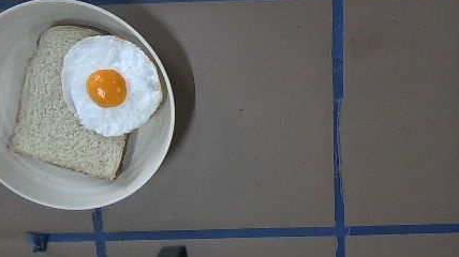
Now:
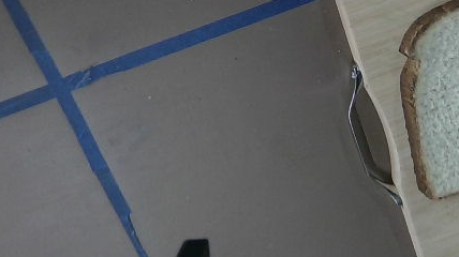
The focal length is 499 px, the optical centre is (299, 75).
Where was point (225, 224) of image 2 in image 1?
[404, 132]
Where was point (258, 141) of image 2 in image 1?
[453, 78]
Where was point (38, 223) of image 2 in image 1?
[278, 82]
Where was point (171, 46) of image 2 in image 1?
out of view
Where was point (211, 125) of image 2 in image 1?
[425, 54]
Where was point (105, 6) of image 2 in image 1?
out of view
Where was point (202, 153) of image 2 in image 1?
[410, 72]
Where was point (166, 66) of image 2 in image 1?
[413, 0]
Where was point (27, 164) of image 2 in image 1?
[291, 36]
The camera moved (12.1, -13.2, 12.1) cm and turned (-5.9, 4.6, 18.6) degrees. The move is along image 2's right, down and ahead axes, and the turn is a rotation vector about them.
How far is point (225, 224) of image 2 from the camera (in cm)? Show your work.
Same point in image 1: (404, 132)
Lens distortion: small
Without the rotation = (404, 132) rotated by (5.9, -4.6, -18.6) degrees = (367, 51)
Disparity in y = 51 - 224 = -173 px
Pixels from centre = 51 - 75 = -24 px
Depth = (focal length * move down - pixels from centre * move ahead) / disparity = (499 * (-13.2) - (-24) * 12.1) / (-173) = (-6586.8 - (-290.4)) / (-173) = -6296.4 / (-173) = 36.4 cm
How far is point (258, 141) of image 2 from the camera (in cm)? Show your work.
Same point in image 1: (453, 78)
Lens distortion: small
Without the rotation = (453, 78) rotated by (5.9, -4.6, -18.6) degrees = (397, -15)
Disparity in y = -15 - 141 = -156 px
Pixels from centre = -15 - 75 = -90 px
Depth = (focal length * move down - pixels from centre * move ahead) / disparity = (499 * (-13.2) - (-90) * 12.1) / (-156) = (-6586.8 - (-1089)) / (-156) = -5497.8 / (-156) = 35.2 cm
